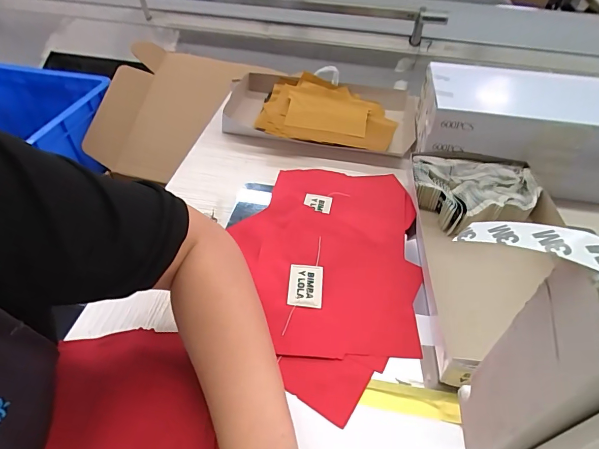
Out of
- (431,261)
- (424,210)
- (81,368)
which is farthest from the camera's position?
(424,210)

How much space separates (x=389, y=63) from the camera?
3.627 ft

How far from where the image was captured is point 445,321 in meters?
0.381

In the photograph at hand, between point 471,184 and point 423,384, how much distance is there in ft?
0.910

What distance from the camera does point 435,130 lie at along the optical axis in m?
0.529

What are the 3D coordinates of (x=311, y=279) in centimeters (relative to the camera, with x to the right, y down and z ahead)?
(1.3, 5.8, 40.4)

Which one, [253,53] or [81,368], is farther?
[253,53]

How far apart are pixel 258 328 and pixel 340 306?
0.131 meters

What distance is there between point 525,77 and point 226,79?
60.5 cm

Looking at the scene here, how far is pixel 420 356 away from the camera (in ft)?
1.173

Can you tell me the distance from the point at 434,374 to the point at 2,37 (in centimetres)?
150.8

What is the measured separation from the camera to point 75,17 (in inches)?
43.96

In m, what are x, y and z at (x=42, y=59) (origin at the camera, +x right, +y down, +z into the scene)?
(-0.722, -0.464, 1.063)

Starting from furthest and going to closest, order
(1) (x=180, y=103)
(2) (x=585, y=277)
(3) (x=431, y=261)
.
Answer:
(1) (x=180, y=103), (3) (x=431, y=261), (2) (x=585, y=277)

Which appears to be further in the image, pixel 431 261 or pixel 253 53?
pixel 253 53

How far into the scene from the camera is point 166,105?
922mm

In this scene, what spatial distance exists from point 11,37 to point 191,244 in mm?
1337

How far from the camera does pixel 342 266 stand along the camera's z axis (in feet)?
1.417

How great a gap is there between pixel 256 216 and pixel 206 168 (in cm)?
15.3

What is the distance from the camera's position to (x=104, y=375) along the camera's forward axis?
1.073 ft

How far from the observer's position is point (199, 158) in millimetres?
593

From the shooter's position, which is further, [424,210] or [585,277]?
[424,210]

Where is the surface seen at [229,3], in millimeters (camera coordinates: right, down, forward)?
(-198, -623, 1066)
